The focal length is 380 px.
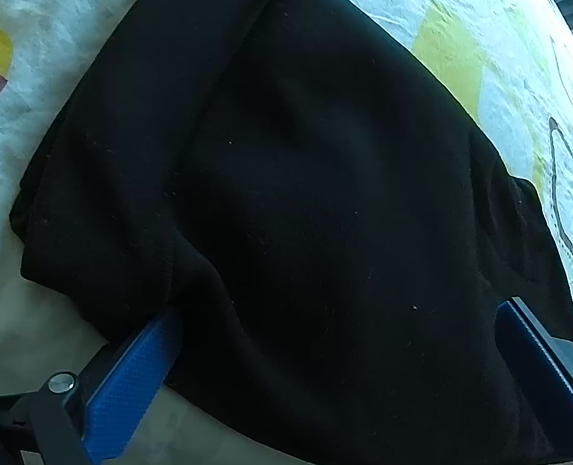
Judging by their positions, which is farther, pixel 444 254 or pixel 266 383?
pixel 444 254

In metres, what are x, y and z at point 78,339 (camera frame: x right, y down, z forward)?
(-0.061, 0.032, 0.096)

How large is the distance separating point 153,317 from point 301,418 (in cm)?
5.7

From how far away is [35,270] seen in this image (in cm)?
7.8

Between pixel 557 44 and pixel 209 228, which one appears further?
pixel 557 44

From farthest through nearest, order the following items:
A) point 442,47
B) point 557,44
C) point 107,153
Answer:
1. point 557,44
2. point 442,47
3. point 107,153

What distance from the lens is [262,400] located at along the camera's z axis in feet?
0.365

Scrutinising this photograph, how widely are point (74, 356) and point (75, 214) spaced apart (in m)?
0.042

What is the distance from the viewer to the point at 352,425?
12.5 centimetres

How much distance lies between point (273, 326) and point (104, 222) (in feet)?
0.195

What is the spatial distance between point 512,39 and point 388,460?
1.819 feet

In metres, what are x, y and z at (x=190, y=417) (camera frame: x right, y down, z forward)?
(-0.033, 0.062, 0.114)

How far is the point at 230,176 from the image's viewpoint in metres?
0.116

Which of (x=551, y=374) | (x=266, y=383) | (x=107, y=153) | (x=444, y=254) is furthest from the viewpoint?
(x=444, y=254)

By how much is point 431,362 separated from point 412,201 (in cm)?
7.2

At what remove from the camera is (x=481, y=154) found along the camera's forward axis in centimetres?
21.3

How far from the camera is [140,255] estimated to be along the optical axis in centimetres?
9.3

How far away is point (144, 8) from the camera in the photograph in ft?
0.321

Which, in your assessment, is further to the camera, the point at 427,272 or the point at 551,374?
the point at 427,272

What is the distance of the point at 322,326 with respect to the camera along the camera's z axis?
12.5 centimetres

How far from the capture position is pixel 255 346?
0.114 metres

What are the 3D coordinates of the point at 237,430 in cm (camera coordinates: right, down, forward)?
(-1.9, 6.9, 12.0)

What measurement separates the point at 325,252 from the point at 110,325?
2.88 inches
